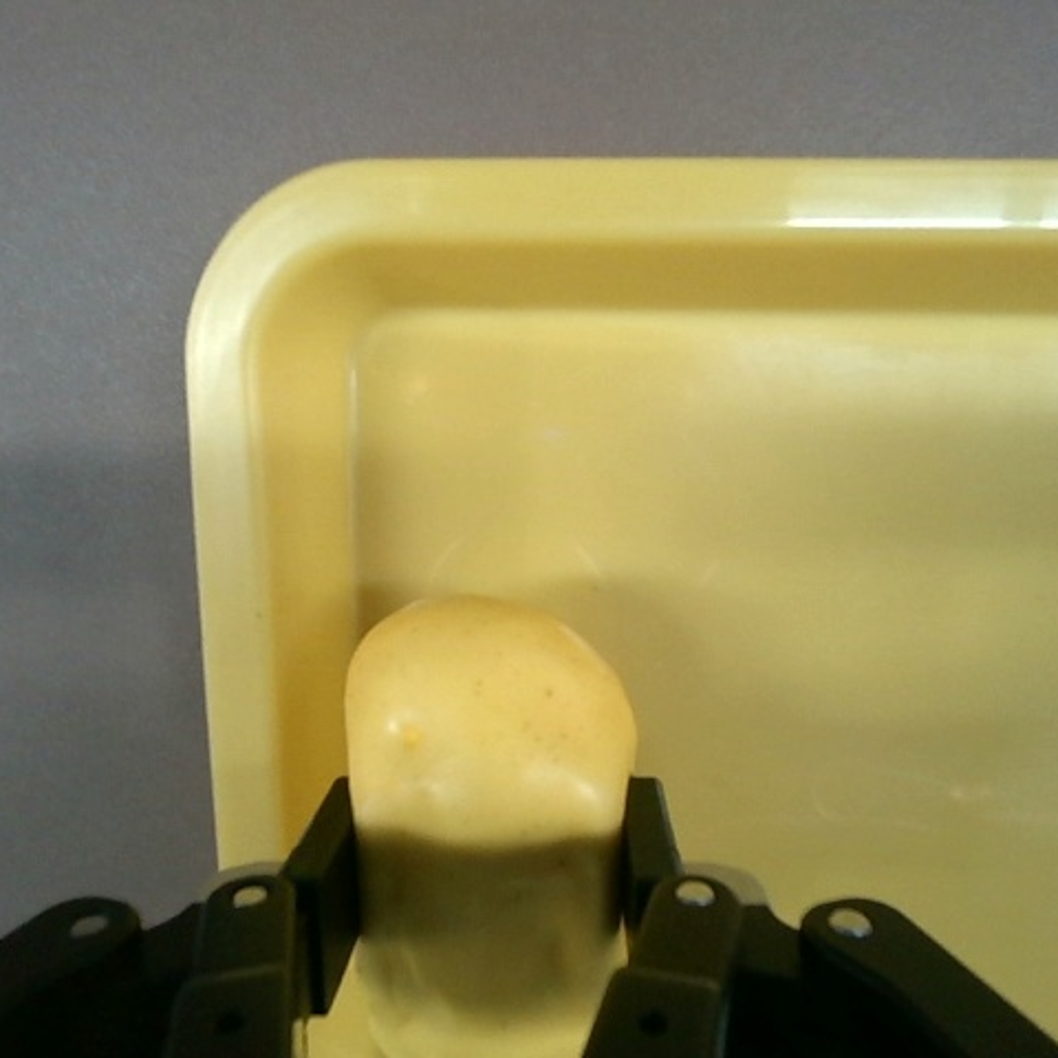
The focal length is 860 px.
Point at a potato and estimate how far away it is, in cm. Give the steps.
Position in the image: (492, 732)
Endpoints: (358, 827), (620, 827)
Size in the image = 620 - 358 = 262 px
True size ~ 4.2 cm
Distance = focal length * true size / size in the image = 860 * 4.2 / 262 = 13.8 cm
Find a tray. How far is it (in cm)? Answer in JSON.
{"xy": [865, 450], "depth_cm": 19.2}
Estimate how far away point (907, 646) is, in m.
0.198
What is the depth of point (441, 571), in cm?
20.1
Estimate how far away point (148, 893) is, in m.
0.211
